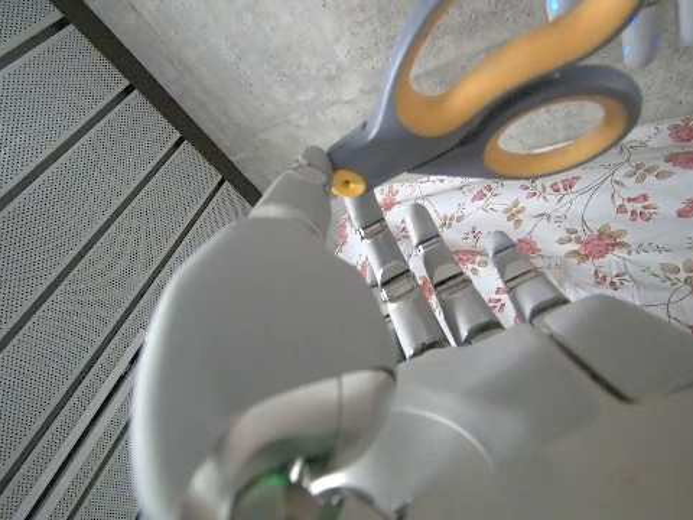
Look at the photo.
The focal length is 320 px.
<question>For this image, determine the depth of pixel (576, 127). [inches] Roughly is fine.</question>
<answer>29 in</answer>
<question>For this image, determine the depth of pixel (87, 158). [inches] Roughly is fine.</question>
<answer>45 in</answer>
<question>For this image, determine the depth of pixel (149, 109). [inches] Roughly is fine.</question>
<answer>50 in</answer>
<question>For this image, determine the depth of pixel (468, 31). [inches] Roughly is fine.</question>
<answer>29 in</answer>
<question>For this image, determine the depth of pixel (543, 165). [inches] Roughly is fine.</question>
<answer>4 in</answer>
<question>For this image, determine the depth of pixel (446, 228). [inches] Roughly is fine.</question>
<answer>31 in</answer>
